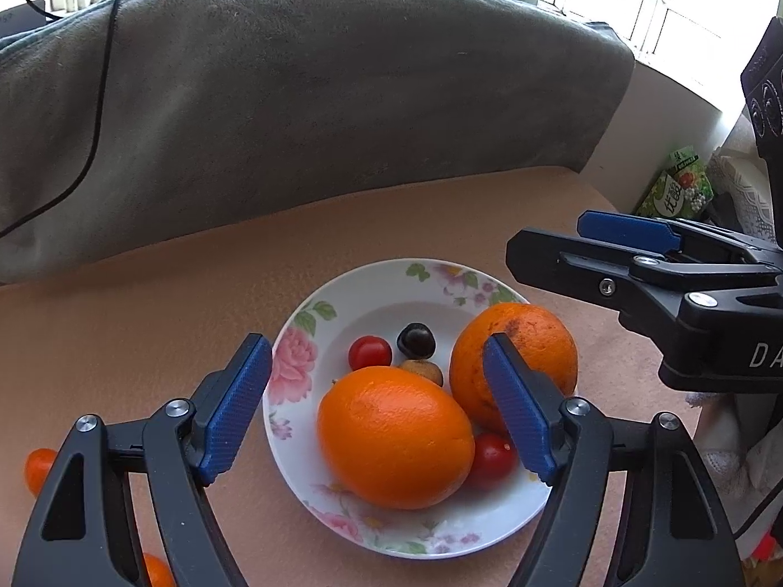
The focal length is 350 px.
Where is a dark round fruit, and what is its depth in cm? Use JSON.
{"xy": [416, 343], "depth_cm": 20.0}
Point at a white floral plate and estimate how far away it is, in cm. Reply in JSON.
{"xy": [379, 298], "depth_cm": 21.8}
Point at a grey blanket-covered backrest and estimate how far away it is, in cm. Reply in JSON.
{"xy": [258, 93], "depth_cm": 18.0}
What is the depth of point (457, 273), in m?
0.227
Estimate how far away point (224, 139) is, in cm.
18.8
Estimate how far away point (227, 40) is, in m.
0.151
